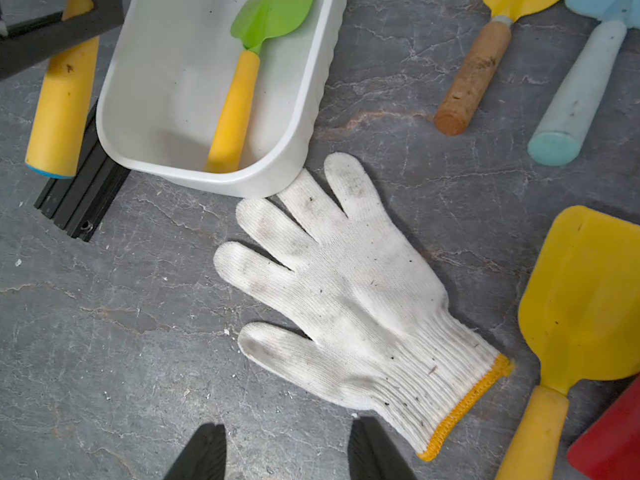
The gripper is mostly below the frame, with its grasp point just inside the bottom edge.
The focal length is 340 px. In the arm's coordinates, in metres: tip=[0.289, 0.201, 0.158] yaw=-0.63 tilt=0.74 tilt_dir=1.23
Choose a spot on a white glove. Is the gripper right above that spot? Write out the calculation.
White glove: pixel (389, 357)
Spot straight below the gripper: (339, 388)
Error right in the picture ≈ 0.034 m
Error up in the picture ≈ 0.020 m
Picture right, in the arm's axes = (cos(yaw), sin(yaw)) = (cos(-0.63), sin(-0.63)) = (0.808, -0.589)
Picture up, in the arm's axes = (-sin(yaw), cos(yaw)) = (0.589, 0.808)
Move = error right × picture right + error up × picture up = 0.034 × (0.808, -0.589) + 0.020 × (0.589, 0.808) = (0.039, -0.004) m
New position = tip + move = (0.289, 0.201) + (0.039, -0.004) = (0.328, 0.197) m
Length of the move = √(0.039² + (-0.004)²) = 0.039 m
Lined up (within 0.02 m)? 0.039 ≥ 0.02, so no
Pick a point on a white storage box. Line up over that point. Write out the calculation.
White storage box: pixel (176, 50)
Spot straight below the gripper: (339, 388)
Error right in the picture ≈ -0.143 m
Error up in the picture ≈ 0.274 m
Picture right, in the arm's axes = (cos(yaw), sin(yaw)) = (cos(-0.63), sin(-0.63)) = (0.808, -0.589)
Picture up, in the arm's axes = (-sin(yaw), cos(yaw)) = (0.589, 0.808)
Move = error right × picture right + error up × picture up = -0.143 × (0.808, -0.589) + 0.274 × (0.589, 0.808) = (0.046, 0.306) m
New position = tip + move = (0.289, 0.201) + (0.046, 0.306) = (0.335, 0.507) m
Length of the move = √(0.046² + 0.306²) = 0.309 m
Lined up before the move (within 0.02 m)? 0.309 ≥ 0.02, so no
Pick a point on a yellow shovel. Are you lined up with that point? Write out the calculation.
Yellow shovel: pixel (618, 278)
Spot straight below the gripper: (339, 388)
Error right in the picture ≈ 0.169 m
Error up in the picture ≈ 0.065 m
Picture right, in the arm's axes = (cos(yaw), sin(yaw)) = (cos(-0.63), sin(-0.63)) = (0.808, -0.589)
Picture up, in the arm's axes = (-sin(yaw), cos(yaw)) = (0.589, 0.808)
Move = error right × picture right + error up × picture up = 0.169 × (0.808, -0.589) + 0.065 × (0.589, 0.808) = (0.175, -0.047) m
New position = tip + move = (0.289, 0.201) + (0.175, -0.047) = (0.464, 0.154) m
Length of the move = √(0.175² + (-0.047)²) = 0.181 m
Lined up (within 0.02 m)? 0.181 ≥ 0.02, so no
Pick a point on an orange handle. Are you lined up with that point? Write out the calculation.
Orange handle: pixel (455, 112)
Spot straight below the gripper: (339, 388)
Error right in the picture ≈ 0.083 m
Error up in the picture ≈ 0.166 m
Picture right, in the arm's axes = (cos(yaw), sin(yaw)) = (cos(-0.63), sin(-0.63)) = (0.808, -0.589)
Picture up, in the arm's axes = (-sin(yaw), cos(yaw)) = (0.589, 0.808)
Move = error right × picture right + error up × picture up = 0.083 × (0.808, -0.589) + 0.166 × (0.589, 0.808) = (0.165, 0.085) m
New position = tip + move = (0.289, 0.201) + (0.165, 0.085) = (0.454, 0.286) m
Length of the move = √(0.165² + 0.085²) = 0.186 m
Lined up (within 0.02 m)? 0.186 ≥ 0.02, so no
